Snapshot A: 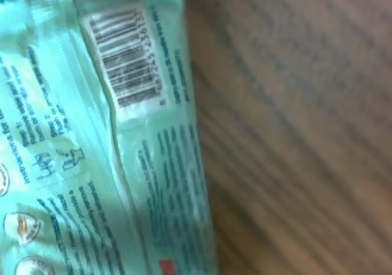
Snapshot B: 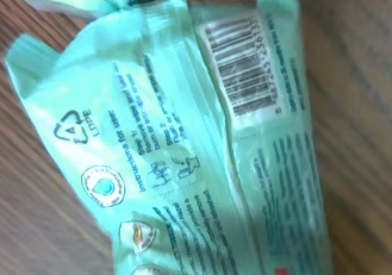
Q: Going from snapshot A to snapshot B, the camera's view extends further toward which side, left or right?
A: left
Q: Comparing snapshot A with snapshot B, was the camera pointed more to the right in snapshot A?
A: yes
